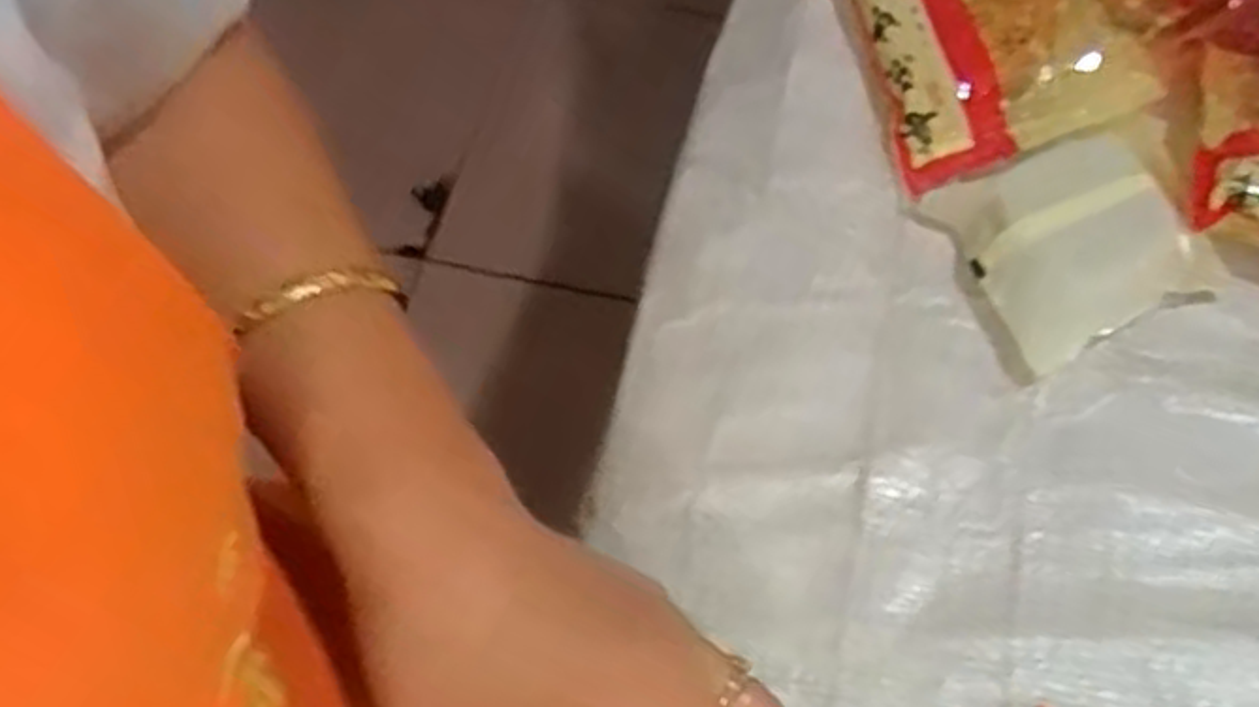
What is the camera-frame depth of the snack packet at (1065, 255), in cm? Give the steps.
Opposite edges: (973, 293), (1169, 193)
Actual size parallel to the image plane ≈ 8.9 cm
Size in the image = √((1169 − 973)² + (293 − 193)²) = 220 px
Focal length ≈ 1180 px
Depth = focal length × actual size / size in the image = 1180 × 8.9 / 220 = 47.7 cm
